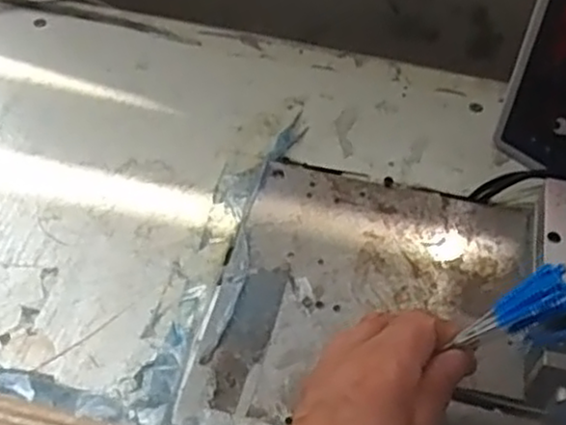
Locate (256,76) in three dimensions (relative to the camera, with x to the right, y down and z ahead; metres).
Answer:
(-0.022, -0.117, 0.638)

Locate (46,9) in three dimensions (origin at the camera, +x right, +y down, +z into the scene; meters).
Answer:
(-0.214, -0.185, 0.685)

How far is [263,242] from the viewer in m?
0.507

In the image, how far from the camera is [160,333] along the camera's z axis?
1.552 feet

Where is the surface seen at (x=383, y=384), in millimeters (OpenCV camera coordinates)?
(49, 83, 352)

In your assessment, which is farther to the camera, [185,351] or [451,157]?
[451,157]

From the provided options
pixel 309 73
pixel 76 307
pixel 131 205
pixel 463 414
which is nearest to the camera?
pixel 463 414

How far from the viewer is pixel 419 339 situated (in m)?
0.372

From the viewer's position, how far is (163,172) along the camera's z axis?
565mm

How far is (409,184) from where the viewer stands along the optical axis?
1.830 ft

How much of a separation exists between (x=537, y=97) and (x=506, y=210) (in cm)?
8.7

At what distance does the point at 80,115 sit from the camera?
0.602m

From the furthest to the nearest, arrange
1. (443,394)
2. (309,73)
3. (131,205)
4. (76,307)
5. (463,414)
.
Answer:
(309,73) → (131,205) → (76,307) → (463,414) → (443,394)

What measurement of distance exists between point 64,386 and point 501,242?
306mm

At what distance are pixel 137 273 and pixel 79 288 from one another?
38 millimetres

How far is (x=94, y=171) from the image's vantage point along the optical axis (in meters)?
0.564

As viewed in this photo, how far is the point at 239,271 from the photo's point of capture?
1.612 ft

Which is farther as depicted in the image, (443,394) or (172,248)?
(172,248)

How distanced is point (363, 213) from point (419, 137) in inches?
4.46

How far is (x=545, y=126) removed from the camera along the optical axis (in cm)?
54.7

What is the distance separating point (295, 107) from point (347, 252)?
0.539 ft

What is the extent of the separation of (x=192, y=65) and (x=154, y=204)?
16.3 centimetres
